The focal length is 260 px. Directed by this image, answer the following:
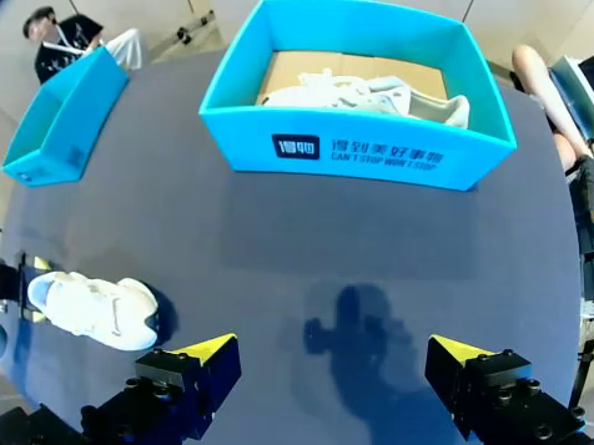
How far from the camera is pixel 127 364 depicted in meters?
0.321

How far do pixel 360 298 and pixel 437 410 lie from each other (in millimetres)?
211

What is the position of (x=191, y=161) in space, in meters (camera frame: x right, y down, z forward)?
(-0.179, -0.104, 0.411)

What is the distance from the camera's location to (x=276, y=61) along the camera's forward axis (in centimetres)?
45.8

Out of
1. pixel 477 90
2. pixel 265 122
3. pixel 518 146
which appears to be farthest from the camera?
pixel 518 146

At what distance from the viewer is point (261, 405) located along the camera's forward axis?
11.48 inches

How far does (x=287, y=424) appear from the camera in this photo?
280 mm

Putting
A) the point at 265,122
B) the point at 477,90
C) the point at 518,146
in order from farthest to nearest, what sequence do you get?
the point at 518,146
the point at 477,90
the point at 265,122

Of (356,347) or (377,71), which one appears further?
(377,71)

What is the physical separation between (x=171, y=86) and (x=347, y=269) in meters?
0.530

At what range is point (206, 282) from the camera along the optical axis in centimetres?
34.9

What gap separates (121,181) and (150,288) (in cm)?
22.0

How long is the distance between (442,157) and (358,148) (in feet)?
0.349

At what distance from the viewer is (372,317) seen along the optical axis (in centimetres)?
31.5

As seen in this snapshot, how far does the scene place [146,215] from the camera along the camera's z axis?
39.1 cm

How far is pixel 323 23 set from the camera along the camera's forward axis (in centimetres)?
38.9

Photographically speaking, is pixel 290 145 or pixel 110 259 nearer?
pixel 290 145

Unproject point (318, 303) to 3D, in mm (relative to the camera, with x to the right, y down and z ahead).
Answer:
(27, 104, 327)

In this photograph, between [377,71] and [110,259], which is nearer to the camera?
[110,259]

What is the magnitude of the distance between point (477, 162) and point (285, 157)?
0.253 m

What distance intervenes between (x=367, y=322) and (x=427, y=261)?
12.0 centimetres

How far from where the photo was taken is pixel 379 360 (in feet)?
0.972

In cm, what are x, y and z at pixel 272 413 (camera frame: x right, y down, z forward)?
(-4.2, 25.5, 28.7)
